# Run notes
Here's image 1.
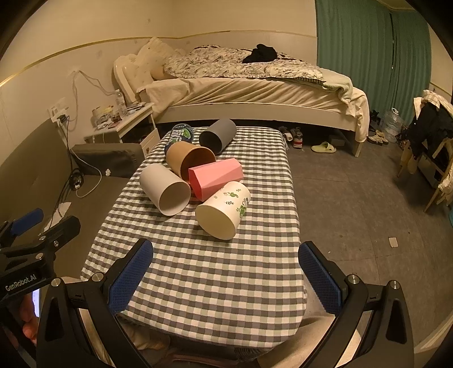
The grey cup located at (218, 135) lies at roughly 40.9 cm from the camera.
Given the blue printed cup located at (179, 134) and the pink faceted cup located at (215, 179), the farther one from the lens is the blue printed cup.
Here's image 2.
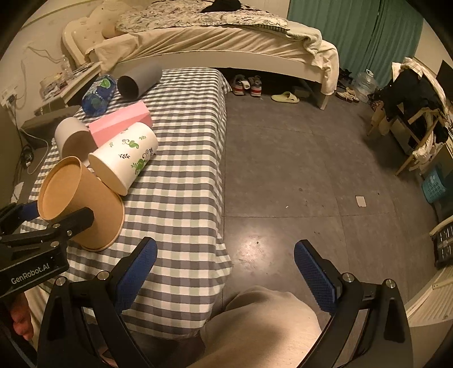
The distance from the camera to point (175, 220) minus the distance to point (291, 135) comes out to -83.6 cm.
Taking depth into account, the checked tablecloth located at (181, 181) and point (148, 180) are 4.7 cm apart.
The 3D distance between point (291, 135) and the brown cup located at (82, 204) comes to 112.2 cm.
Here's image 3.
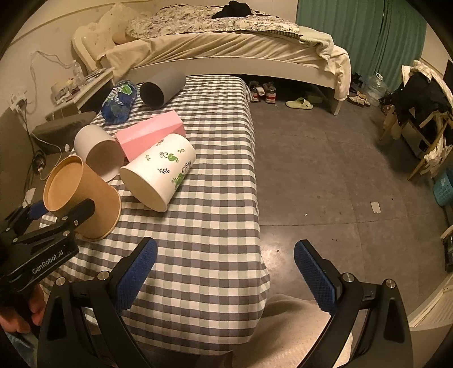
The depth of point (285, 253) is 66.2 cm.
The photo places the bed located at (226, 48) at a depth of 86.6 cm.
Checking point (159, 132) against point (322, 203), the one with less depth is point (159, 132).
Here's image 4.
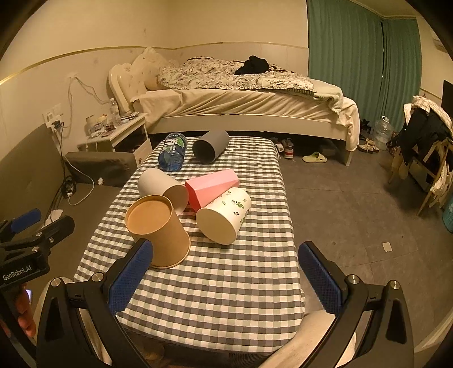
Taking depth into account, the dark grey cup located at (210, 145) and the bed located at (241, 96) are 91.9 cm apart.
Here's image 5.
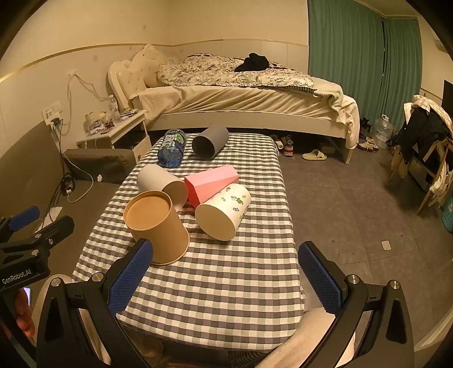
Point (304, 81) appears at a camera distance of 100.2 cm.
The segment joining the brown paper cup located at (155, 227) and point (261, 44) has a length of 278.3 cm.
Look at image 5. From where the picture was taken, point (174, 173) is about 41.9 cm away.
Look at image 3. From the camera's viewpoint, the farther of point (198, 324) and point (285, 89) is point (285, 89).
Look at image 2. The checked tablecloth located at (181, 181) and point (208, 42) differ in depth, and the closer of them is the checked tablecloth located at (181, 181).
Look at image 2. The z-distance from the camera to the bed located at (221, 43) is 84.0 cm.
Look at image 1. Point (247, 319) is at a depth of 18.3 cm.
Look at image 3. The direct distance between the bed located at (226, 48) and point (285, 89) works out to 70.6 cm.
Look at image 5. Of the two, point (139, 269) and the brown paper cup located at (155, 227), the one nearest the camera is point (139, 269).
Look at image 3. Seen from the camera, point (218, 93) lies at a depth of 35.5 cm.
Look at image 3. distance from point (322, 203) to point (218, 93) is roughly 71.3 cm
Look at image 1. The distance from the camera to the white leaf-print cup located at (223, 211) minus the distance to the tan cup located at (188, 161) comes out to -10.8 cm.
